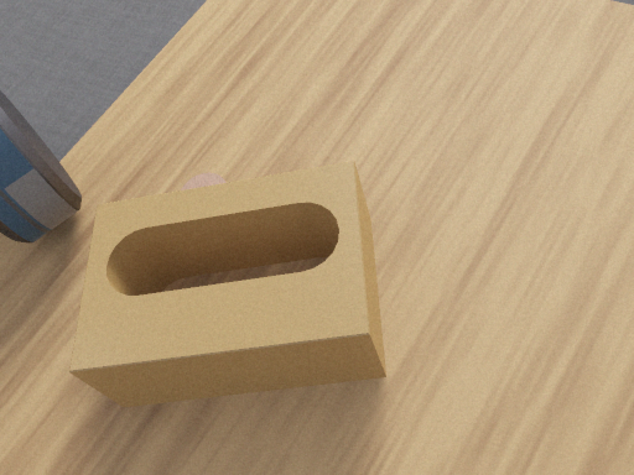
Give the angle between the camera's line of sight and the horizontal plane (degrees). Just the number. 56
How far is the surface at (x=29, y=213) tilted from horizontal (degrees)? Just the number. 86
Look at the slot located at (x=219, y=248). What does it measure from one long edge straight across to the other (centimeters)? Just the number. 3.1
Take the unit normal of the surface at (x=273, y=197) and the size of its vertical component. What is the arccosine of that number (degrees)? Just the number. 0
